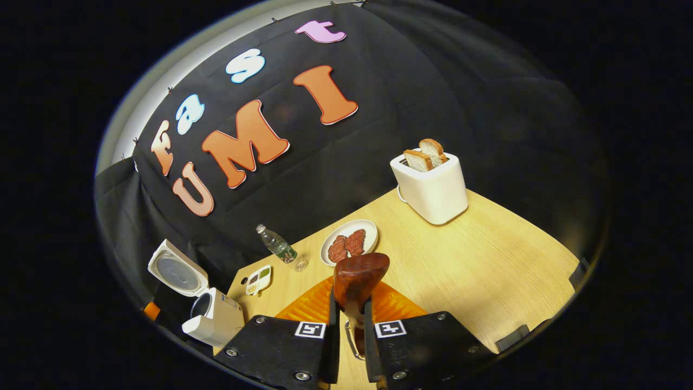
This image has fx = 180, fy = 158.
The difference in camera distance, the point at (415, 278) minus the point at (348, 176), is -17 in.
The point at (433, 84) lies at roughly 22 in from the camera.
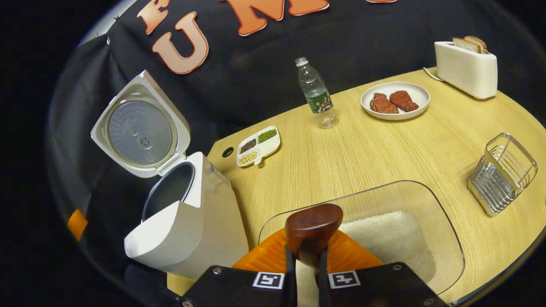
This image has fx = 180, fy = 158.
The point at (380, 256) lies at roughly 6 in from the camera.
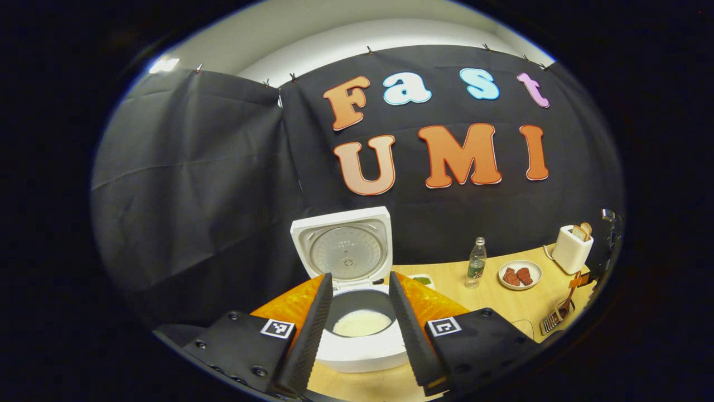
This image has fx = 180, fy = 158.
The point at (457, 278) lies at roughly 23 in from the camera.
